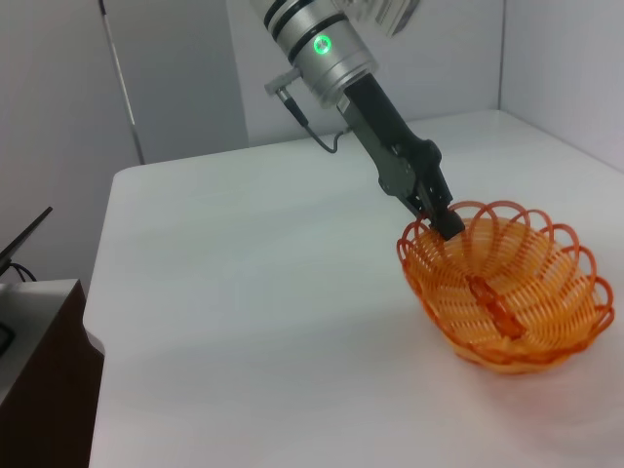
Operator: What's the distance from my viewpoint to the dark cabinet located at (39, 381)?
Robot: Approximately 90.0 cm
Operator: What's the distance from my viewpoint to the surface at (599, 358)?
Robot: Approximately 41.8 cm
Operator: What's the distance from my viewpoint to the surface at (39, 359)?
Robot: Approximately 91.0 cm
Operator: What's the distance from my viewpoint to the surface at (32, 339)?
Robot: Approximately 92.3 cm
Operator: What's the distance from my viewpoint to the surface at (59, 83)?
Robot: Approximately 111.2 cm
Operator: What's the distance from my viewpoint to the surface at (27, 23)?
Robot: Approximately 105.6 cm
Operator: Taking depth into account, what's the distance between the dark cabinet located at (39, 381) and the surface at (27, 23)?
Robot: Approximately 62.4 cm
